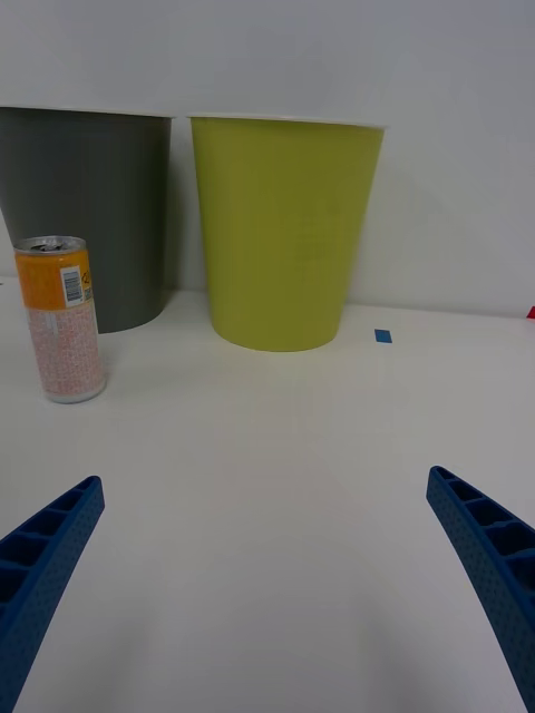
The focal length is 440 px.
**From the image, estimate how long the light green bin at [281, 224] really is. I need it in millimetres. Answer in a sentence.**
That's around 227 mm.

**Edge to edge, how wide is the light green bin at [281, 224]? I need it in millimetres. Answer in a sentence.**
It measures about 162 mm.

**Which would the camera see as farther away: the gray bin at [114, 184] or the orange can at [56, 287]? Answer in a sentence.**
The more distant is the gray bin.

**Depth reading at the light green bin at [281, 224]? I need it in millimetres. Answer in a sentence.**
It's about 413 mm away.

